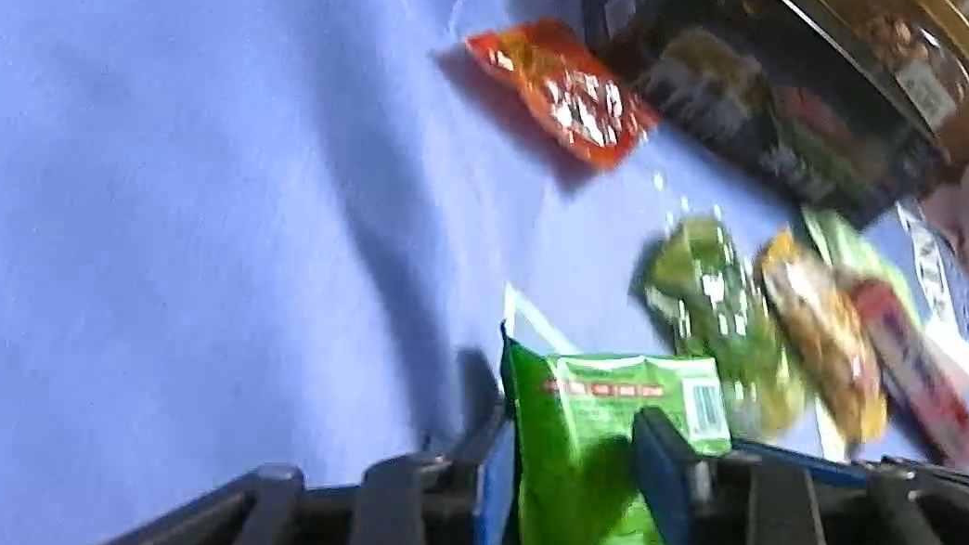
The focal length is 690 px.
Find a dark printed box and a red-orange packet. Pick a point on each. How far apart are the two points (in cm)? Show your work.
Dark printed box: pixel (765, 73), depth ≈ 30.4 cm
Red-orange packet: pixel (565, 92), depth ≈ 25.1 cm
Gap in the image plane ≈ 9.3 cm
Depth gap = 30.4 - 25.1 = 5.3 cm
Straight-line distance = sqrt(gap in the image plane^2 + depth gap^2) = sqrt(9.3^2 + 5.3^2) = 10.7 cm
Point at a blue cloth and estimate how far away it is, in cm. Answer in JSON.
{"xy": [152, 110], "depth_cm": 13.9}
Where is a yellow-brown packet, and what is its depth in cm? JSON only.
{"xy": [825, 343], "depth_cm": 26.6}
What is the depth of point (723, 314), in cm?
23.4
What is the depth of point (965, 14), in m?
0.488
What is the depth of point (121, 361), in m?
0.107
